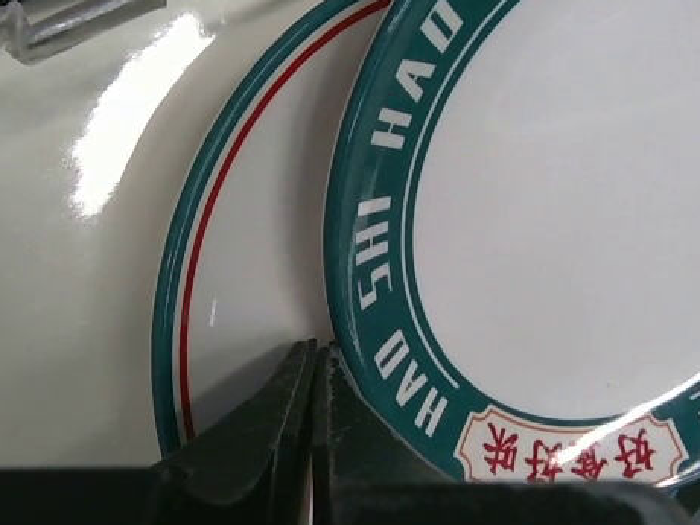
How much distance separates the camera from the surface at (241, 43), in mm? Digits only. 135
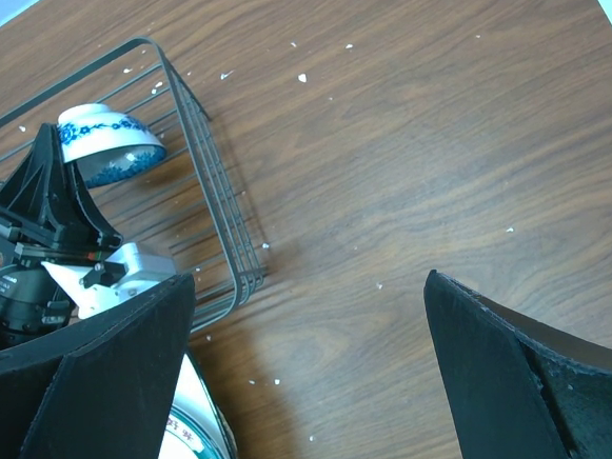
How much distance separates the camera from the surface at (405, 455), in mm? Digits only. 381
